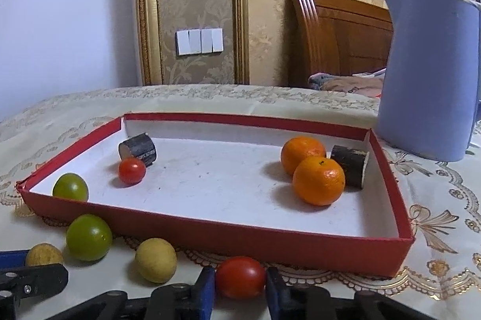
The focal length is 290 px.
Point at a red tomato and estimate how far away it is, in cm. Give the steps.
Position in the image: (241, 276)
Opposite edges: (241, 256), (241, 299)
Apparent size = 299 - 256 = 43 px
Physical size: about 2.1 cm
Distance = focal length * physical size / apparent size = 290 * 2.1 / 43 = 14.2 cm
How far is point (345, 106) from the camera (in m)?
0.496
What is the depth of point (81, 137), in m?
0.404
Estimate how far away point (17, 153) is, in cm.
37.0
